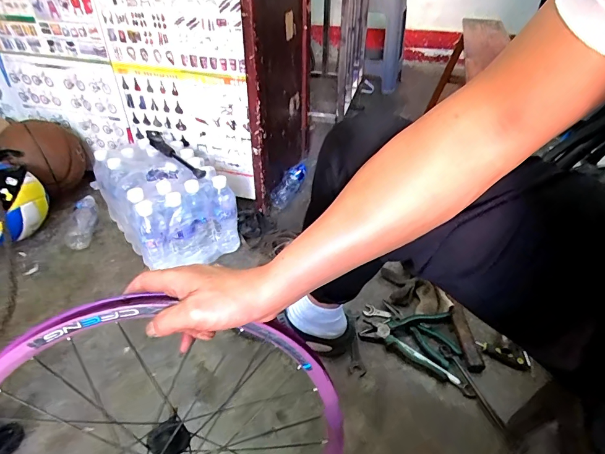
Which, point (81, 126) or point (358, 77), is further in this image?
point (358, 77)

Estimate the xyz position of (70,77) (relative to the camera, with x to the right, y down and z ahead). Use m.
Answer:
(-0.655, -0.424, 1.056)

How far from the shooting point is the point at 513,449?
0.621 metres

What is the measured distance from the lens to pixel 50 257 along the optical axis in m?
0.966

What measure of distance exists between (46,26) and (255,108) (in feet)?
1.984

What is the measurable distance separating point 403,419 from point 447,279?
0.386 m

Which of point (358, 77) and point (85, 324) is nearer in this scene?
point (85, 324)

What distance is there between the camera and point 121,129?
114.4 centimetres

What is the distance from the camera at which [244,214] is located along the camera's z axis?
1086mm

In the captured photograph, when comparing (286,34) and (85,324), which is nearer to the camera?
(85,324)

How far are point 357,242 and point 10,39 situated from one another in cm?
123.0

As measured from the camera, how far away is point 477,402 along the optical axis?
2.250 feet

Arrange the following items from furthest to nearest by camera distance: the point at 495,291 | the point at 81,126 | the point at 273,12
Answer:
the point at 81,126 → the point at 273,12 → the point at 495,291

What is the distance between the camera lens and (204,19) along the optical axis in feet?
2.801

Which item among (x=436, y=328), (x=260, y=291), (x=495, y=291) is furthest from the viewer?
(x=436, y=328)

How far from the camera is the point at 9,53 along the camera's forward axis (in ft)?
3.515

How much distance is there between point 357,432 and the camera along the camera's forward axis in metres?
0.651

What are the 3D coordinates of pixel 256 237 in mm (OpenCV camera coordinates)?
(-127, 30, 1028)

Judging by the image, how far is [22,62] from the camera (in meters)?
1.070

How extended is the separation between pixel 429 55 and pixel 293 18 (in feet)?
5.366

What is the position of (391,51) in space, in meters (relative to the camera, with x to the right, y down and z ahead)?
(0.445, -0.883, 1.875)

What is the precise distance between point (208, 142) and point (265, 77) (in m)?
0.264

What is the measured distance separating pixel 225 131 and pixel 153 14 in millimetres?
315
